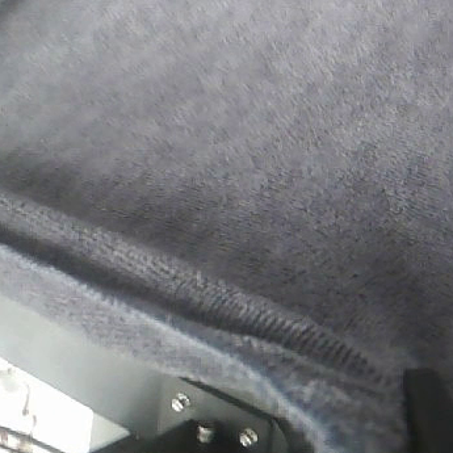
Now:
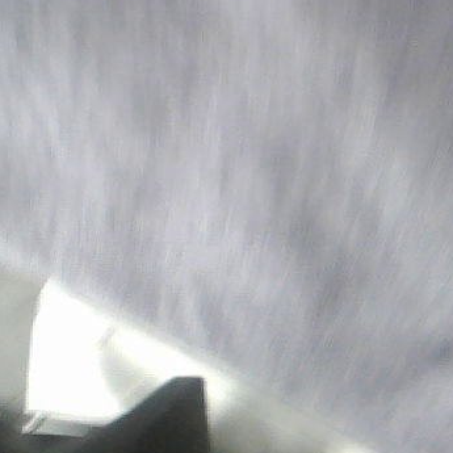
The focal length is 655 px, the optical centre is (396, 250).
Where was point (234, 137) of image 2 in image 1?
out of view
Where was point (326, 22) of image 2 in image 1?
out of view
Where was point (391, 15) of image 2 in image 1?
out of view
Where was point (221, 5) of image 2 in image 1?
out of view
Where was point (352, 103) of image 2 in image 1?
out of view
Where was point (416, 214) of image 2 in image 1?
out of view
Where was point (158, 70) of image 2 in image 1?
out of view
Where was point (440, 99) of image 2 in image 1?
out of view
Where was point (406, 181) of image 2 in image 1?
out of view
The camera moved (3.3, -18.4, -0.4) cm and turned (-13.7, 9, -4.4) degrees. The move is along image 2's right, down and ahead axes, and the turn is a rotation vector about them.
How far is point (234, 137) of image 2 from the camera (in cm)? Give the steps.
Same point in image 1: out of view, so can't triangulate
Estimated depth ≈ 26.0 cm
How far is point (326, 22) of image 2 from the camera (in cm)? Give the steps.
Same point in image 1: out of view, so can't triangulate
Estimated depth ≈ 23.0 cm
